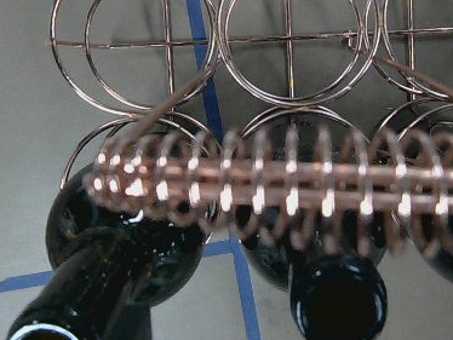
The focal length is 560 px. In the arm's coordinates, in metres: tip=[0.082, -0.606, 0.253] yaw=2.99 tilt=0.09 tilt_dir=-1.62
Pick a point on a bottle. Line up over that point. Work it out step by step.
Bottle: at (112, 258)
Spot straight below the gripper: (309, 316)
Offset right in the image ≈ -0.067 m
Offset up in the image ≈ 0.008 m
Image right, in the arm's axes = (cos(yaw), sin(yaw)) = (cos(2.99), sin(2.99)) = (-0.989, 0.151)
Image up, in the arm's axes = (-sin(yaw), cos(yaw)) = (-0.151, -0.989)
Move = offset right · image right + offset up · image up = -0.067 · (-0.989, 0.151) + 0.008 · (-0.151, -0.989) = (0.065, -0.018) m
Target = tip + move = (0.082, -0.606) + (0.065, -0.018) = (0.147, -0.624) m
Distance to move = √(0.065² + (-0.018)²) = 0.067 m
Lined up to begin with (within 0.02 m)? 0.067 ≥ 0.02, so no
